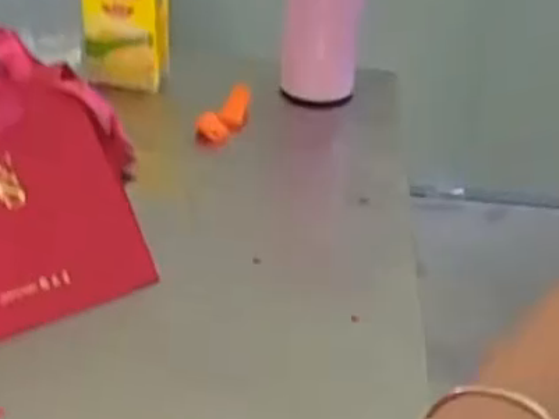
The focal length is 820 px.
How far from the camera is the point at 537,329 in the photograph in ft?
1.048

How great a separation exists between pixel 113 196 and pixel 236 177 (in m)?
0.123

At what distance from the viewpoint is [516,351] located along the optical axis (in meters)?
0.307

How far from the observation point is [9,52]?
0.565 metres

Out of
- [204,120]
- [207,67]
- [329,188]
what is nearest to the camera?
[329,188]

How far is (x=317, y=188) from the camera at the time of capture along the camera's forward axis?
1.951 feet

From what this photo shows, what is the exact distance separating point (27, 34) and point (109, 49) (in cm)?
10.1

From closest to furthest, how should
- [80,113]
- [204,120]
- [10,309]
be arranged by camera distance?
1. [10,309]
2. [80,113]
3. [204,120]

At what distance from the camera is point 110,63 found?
0.713m

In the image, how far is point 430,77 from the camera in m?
0.811

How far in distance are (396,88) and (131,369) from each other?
425 mm

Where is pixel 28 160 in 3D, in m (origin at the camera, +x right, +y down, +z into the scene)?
(-0.151, -0.029, 0.490)

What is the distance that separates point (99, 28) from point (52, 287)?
0.967 ft

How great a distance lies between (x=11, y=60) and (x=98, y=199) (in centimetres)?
13.6

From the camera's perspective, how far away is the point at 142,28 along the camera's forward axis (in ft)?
2.244

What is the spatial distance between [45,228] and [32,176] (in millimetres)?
33

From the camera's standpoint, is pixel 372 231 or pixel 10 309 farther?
pixel 372 231

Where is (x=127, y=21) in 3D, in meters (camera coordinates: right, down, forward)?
(-0.126, -0.155, 0.678)

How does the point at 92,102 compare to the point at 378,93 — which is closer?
the point at 92,102

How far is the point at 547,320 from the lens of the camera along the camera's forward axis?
325mm

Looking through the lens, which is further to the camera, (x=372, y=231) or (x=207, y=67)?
(x=207, y=67)

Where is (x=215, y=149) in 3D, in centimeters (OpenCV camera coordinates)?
(-5.1, -4.7, 64.8)

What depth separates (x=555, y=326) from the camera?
12.65 inches
